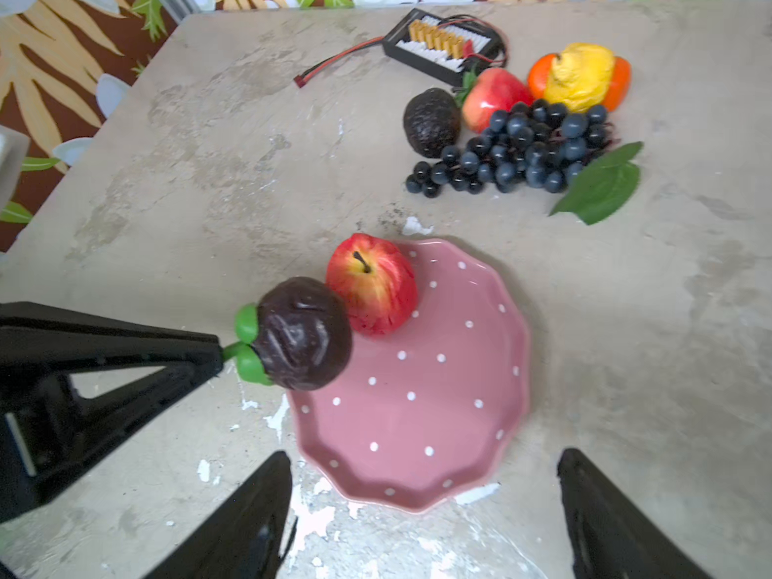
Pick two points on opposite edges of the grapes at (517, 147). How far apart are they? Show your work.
Physical size ≈ 14.3 cm
Edges: (441, 150), (608, 144)
Size in the image = √((608 − 441)² + (150 − 144)²) = 167 px
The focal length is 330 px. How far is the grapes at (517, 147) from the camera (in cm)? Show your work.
Distance from the camera = focal length × physical size / size in the image = 330 × 14.3 / 167 = 28.3 cm
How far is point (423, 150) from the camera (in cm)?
32.6
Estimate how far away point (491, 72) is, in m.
0.317
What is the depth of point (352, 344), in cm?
19.2
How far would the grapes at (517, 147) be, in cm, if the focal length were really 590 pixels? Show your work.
Distance from the camera = focal length × physical size / size in the image = 590 × 14.3 / 167 = 50.5 cm
